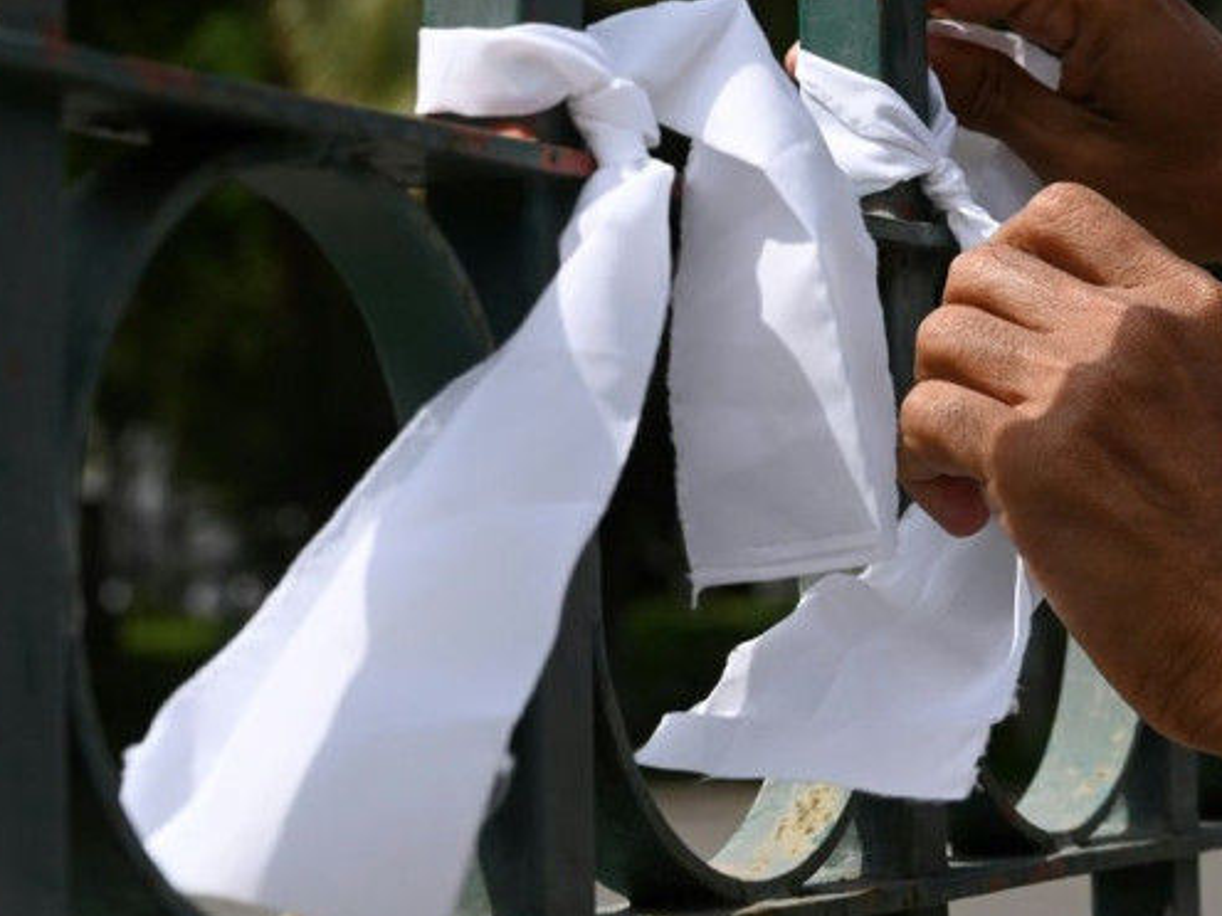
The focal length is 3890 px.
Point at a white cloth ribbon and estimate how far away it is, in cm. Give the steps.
Location: (536, 465)
Endpoints: (248, 895), (803, 109)
Span in pixels = √((803 - 248)² + (895 - 109)²) = 962 px
Actual span ≈ 23.0 cm
Depth = focal length · actual span / span in pixels = 3890 · 23.0 / 962 = 93.0 cm
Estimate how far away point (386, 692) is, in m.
0.882
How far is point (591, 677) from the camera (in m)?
0.983
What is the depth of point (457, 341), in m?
0.960
